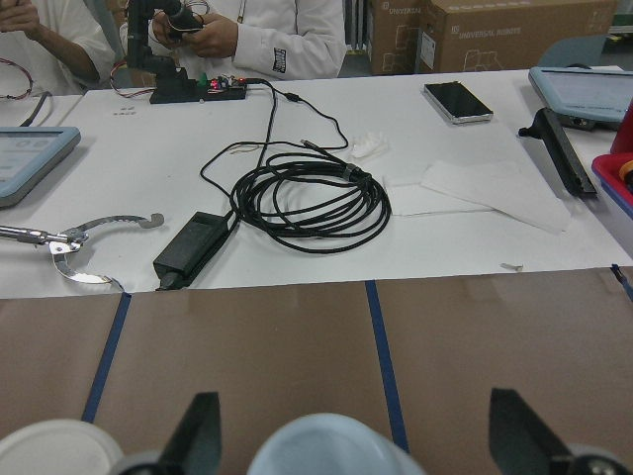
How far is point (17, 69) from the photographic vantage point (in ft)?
3.460

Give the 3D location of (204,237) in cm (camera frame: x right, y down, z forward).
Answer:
(-14.9, 0.4, 57.9)

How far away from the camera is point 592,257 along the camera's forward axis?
573 mm

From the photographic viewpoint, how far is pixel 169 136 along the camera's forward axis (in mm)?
838

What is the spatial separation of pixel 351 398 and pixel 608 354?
0.218 m

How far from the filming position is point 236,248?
604 mm

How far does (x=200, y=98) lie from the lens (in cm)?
94.1

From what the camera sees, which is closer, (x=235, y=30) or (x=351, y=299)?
(x=351, y=299)

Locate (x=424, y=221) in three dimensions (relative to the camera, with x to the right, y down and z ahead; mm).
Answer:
(143, -19, 636)

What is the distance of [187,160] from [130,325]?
41.0cm

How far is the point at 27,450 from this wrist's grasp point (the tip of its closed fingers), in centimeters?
13.3

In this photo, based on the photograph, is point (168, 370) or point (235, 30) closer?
point (168, 370)

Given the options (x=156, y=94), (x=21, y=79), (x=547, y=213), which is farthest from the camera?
(x=21, y=79)

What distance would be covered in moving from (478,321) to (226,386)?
0.225m

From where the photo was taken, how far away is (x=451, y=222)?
24.88 inches

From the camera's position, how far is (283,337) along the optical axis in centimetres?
40.5

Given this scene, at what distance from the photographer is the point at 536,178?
0.700 metres

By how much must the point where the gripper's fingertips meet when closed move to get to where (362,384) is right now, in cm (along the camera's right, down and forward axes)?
(2.2, 6.0, 20.9)

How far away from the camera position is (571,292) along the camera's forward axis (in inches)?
16.98

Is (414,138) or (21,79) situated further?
(21,79)

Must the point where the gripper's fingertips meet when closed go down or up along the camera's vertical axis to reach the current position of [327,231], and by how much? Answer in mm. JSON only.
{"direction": "up", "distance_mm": 65}

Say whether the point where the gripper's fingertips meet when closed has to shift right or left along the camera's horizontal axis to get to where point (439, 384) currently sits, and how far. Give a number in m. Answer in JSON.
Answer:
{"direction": "right", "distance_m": 0.083}

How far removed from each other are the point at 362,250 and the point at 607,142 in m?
0.495

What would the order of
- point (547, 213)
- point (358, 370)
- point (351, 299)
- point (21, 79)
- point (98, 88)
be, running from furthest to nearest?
1. point (98, 88)
2. point (21, 79)
3. point (547, 213)
4. point (351, 299)
5. point (358, 370)

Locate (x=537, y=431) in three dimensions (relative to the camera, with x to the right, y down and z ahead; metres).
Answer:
(0.056, 0.051, 0.118)

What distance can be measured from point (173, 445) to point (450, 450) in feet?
0.882

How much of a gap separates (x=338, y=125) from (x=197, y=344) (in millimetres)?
555
